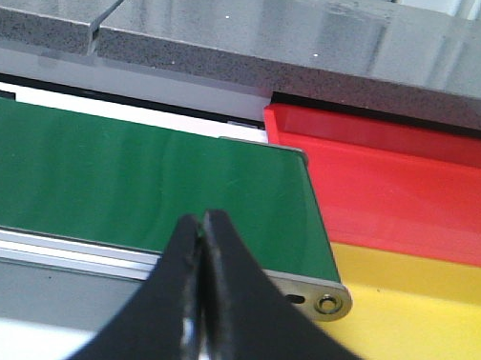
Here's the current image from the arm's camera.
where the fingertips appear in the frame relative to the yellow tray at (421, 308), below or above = above
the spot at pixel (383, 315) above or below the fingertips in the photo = below
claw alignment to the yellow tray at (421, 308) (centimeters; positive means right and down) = (+16.1, +17.8)
